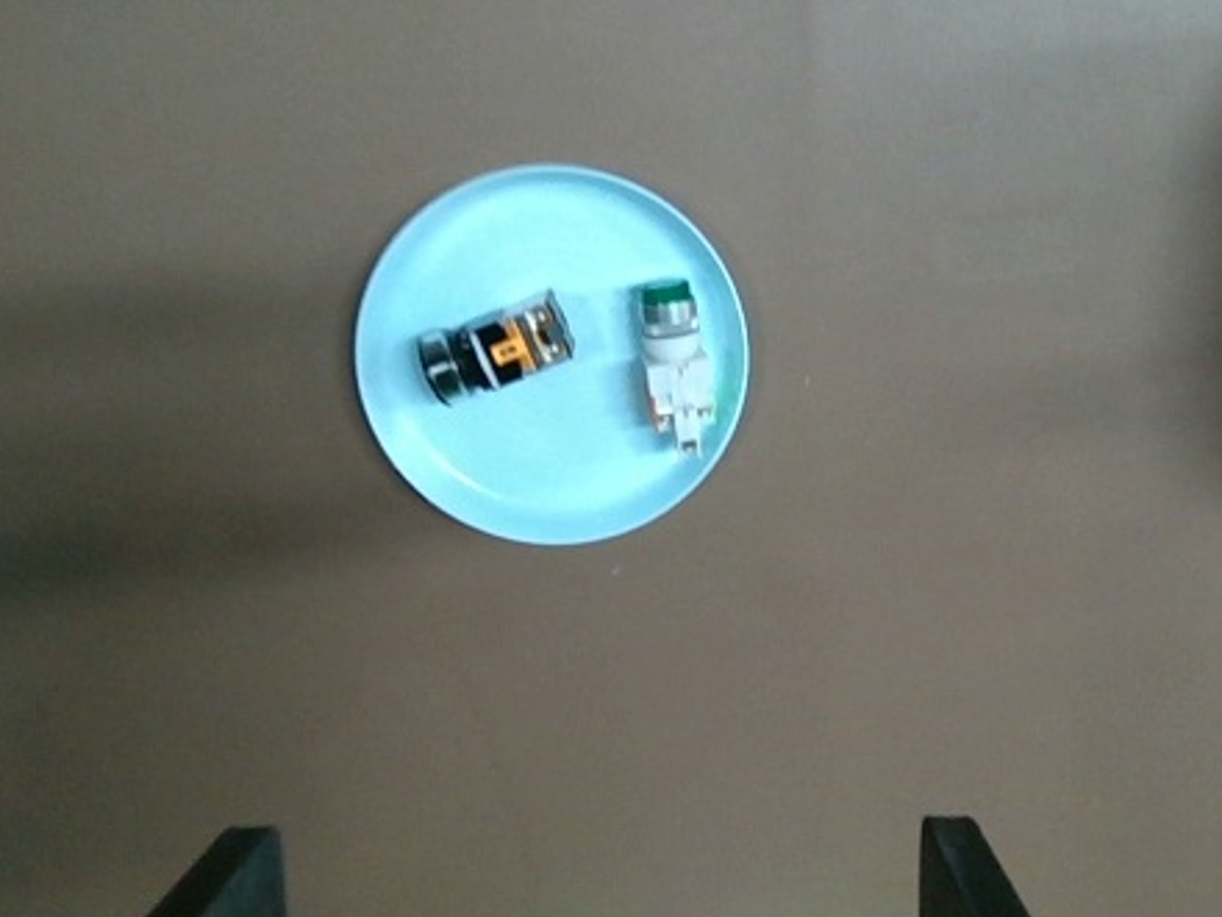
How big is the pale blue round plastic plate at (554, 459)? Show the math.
True size ≈ 18.7 cm
Edge pixels: (356, 354), (748, 354)
Apparent size = 748 - 356 = 392 px
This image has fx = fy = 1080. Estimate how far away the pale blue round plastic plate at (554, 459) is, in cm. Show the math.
Depth = focal length · true size / apparent size = 1080 · 18.7 / 392 = 51.5 cm
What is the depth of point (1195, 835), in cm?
65.6
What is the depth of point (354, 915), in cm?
62.7
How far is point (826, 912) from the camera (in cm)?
65.4
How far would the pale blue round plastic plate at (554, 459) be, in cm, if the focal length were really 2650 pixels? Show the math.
Depth = focal length · true size / apparent size = 2650 · 18.7 / 392 = 126.4 cm
